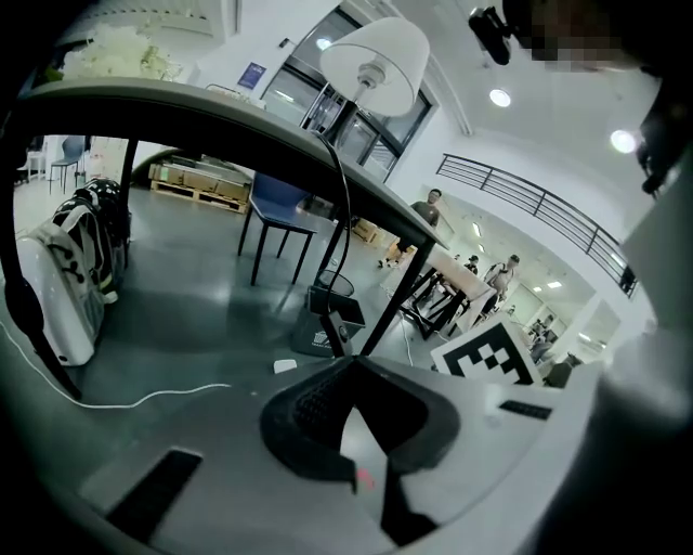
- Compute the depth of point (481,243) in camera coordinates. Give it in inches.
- 165.2in or so.
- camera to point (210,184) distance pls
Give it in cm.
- 134.6cm or so.
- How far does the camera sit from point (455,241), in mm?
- 4807mm from the camera.
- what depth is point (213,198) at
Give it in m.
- It's 1.439m away.
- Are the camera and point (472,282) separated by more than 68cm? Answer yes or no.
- Yes
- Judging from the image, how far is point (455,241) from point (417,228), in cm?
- roughly 557.6cm
